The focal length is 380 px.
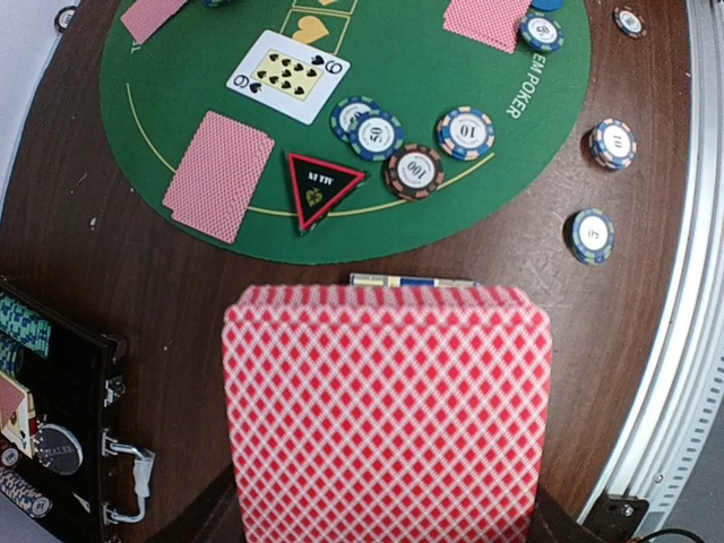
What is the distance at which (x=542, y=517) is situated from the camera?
6.1 centimetres

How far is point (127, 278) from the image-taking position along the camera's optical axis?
292 mm

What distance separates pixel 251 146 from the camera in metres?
0.280

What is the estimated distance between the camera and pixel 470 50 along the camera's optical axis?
0.269 meters

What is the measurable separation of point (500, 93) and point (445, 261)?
146 millimetres

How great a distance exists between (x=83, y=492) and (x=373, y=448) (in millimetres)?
435

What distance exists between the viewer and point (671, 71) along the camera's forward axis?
0.854ft

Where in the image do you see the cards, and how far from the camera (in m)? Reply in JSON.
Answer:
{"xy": [387, 408], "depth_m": 0.066}

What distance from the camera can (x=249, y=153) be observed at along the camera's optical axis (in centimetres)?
28.0

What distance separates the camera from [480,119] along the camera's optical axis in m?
0.261

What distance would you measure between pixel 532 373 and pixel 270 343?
0.158ft

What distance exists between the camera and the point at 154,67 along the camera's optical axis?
28.0 centimetres

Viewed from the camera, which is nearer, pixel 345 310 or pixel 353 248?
pixel 345 310

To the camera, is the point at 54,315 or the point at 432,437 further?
the point at 54,315

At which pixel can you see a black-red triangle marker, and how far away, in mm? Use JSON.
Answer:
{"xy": [320, 187], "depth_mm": 269}

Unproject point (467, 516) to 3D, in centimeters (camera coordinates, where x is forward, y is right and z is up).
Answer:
(6.5, 1.9, -4.7)

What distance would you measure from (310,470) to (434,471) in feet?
0.080

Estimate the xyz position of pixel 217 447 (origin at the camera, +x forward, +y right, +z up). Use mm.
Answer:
(296, -136, -145)
